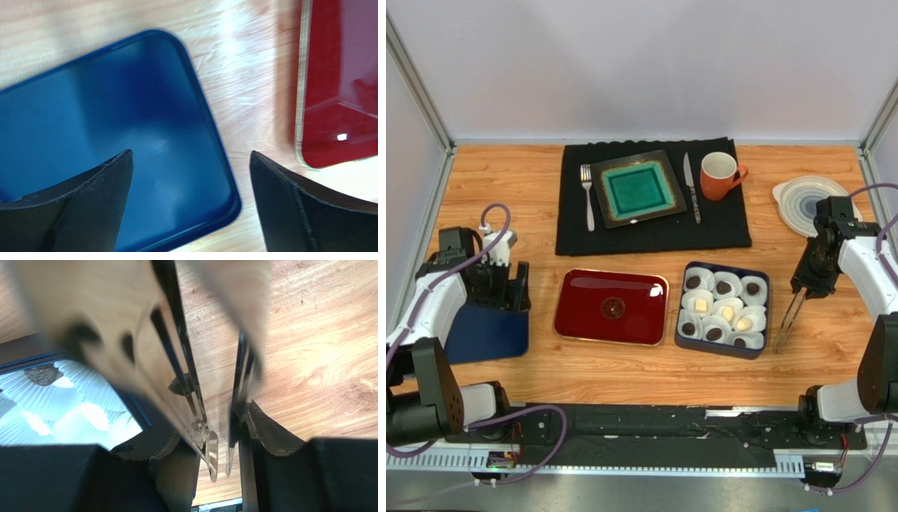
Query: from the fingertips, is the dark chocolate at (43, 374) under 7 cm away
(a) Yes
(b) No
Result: b
